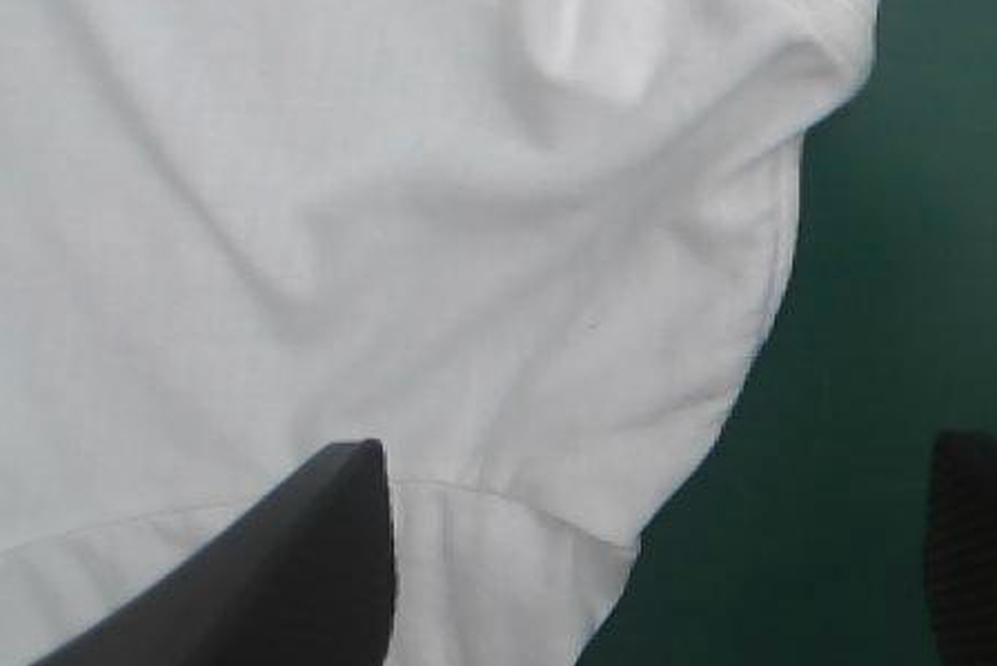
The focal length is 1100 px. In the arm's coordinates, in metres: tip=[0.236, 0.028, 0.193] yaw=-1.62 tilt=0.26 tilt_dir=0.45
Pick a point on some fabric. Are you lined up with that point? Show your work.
Fabric: pixel (377, 83)
Going straight down, the gripper lands at: (709, 303)
Error right in the image: about -0.074 m
Error up in the image: about 0.045 m
Image right, in the arm's axes = (cos(yaw), sin(yaw)) = (cos(-1.62), sin(-1.62)) = (-0.049, -0.999)
Image up, in the arm's axes = (-sin(yaw), cos(yaw)) = (0.999, -0.049)
Move = error right * image right + error up * image up = -0.074 * (-0.049, -0.999) + 0.045 * (0.999, -0.049) = (0.049, 0.072) m
Target = tip + move = (0.236, 0.028) + (0.049, 0.072) = (0.285, 0.100) m
Length of the move = sqrt(0.049^2 + 0.072^2) = 0.087 m
Lined up (within 0.02 m)? 0.087 >= 0.02, so no
